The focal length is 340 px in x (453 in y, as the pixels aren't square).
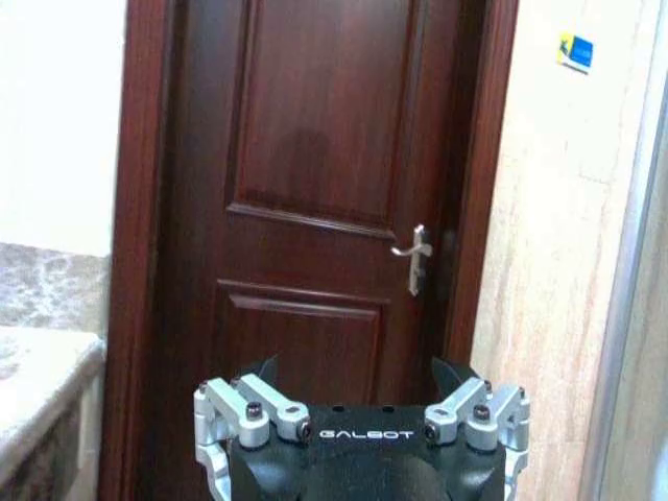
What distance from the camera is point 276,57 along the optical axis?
79.0 centimetres

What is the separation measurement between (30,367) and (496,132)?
0.984 meters

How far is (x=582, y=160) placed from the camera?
0.943m

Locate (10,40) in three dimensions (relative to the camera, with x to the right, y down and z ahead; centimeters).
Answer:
(-56.7, -27.7, 58.4)

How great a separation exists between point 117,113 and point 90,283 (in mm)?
247

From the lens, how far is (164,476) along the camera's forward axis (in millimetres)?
811

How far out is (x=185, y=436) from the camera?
2.671 feet

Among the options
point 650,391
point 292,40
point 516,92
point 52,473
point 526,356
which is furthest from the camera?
point 650,391

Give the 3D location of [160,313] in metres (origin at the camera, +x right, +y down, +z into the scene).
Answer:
(-0.402, 0.099, 0.753)

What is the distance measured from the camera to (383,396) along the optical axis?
0.950 metres

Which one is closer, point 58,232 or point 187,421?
point 58,232

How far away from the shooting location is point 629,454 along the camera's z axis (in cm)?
108.3

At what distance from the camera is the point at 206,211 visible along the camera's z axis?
77.8 cm

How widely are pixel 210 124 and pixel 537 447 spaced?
1086 millimetres

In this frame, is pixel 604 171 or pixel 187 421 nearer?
pixel 187 421

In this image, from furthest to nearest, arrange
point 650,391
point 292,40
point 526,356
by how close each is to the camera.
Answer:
point 650,391
point 526,356
point 292,40

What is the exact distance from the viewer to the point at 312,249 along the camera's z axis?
0.856 metres

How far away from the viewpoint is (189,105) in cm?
74.7

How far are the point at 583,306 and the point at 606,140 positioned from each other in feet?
1.180

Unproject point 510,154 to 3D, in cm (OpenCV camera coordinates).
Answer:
(44.2, -19.4, 87.8)

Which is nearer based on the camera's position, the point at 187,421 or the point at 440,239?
the point at 187,421

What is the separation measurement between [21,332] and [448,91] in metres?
1.012

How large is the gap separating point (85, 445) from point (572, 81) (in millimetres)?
1323
